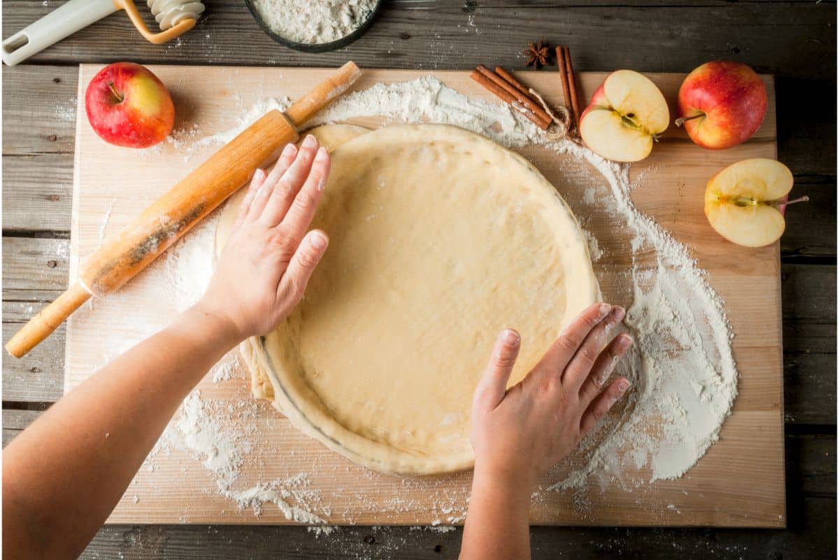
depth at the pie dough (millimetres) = 673
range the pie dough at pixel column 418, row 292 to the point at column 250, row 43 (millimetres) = 270
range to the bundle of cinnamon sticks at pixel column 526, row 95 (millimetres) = 699
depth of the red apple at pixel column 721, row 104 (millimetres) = 661
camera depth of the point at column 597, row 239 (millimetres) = 693
